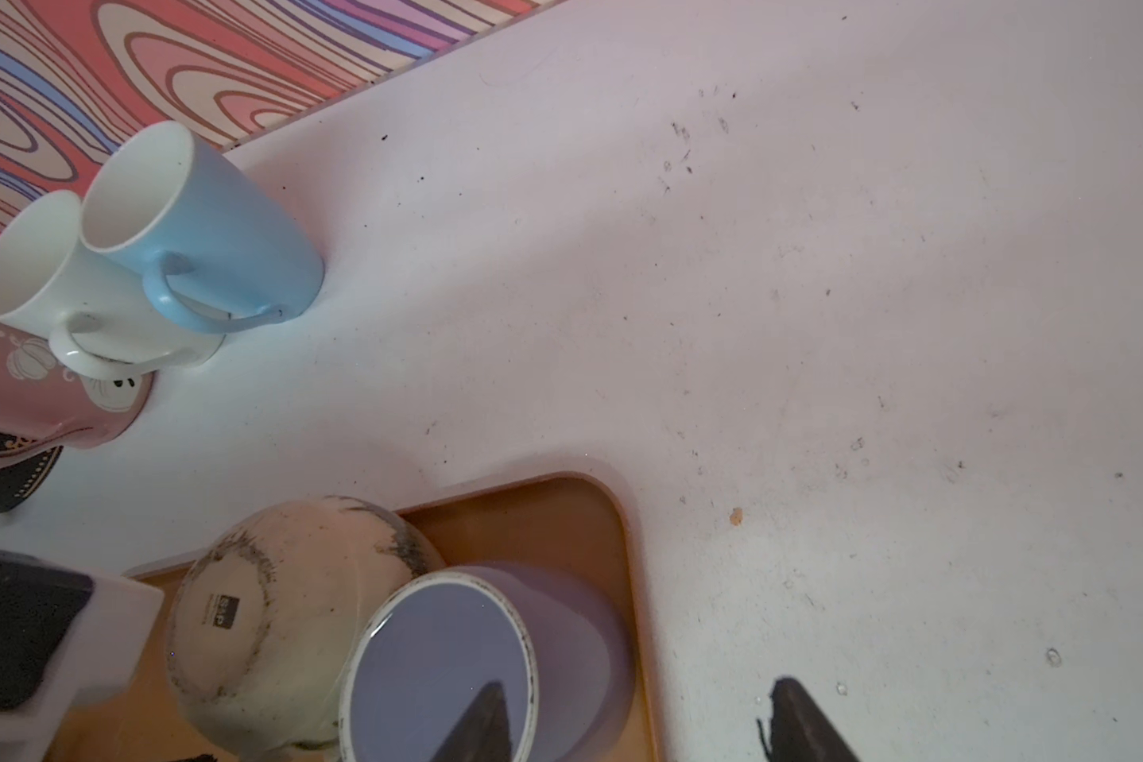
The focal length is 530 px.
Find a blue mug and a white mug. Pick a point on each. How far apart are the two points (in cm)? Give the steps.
Blue mug: at (180, 219), depth ≈ 29.4 cm
White mug: at (59, 292), depth ≈ 30.3 cm
Difference across the image ≈ 8.5 cm
Depth difference = 30.3 - 29.4 = 0.9 cm
Distance = √(difference across the image² + depth difference²) = √(8.5² + 0.9²) = 8.5 cm
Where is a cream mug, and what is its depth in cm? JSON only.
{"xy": [276, 603], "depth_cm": 20.7}
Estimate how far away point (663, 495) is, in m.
0.266
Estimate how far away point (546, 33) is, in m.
0.402
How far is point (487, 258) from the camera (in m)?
0.349
